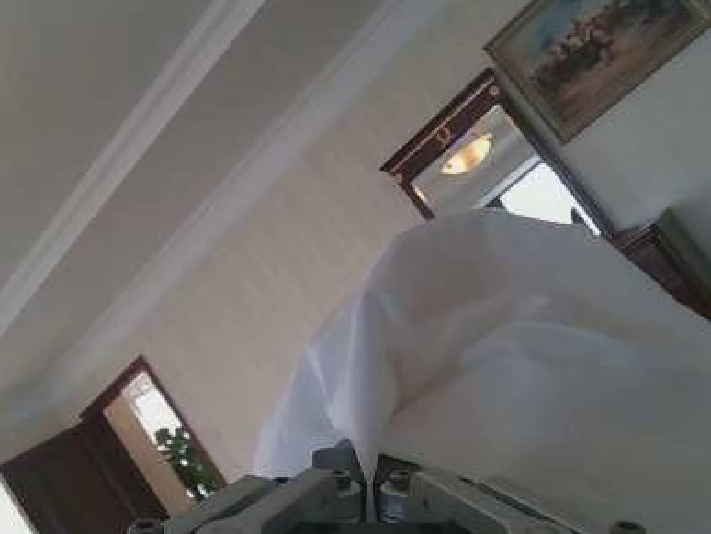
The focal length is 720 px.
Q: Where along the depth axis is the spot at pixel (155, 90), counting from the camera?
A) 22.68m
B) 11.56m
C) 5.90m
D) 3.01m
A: D) 3.01m
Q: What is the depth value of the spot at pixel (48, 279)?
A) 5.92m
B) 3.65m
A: B) 3.65m
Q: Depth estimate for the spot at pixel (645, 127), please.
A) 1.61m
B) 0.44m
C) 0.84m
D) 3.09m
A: D) 3.09m
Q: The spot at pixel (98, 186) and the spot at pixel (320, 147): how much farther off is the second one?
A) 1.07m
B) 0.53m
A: B) 0.53m
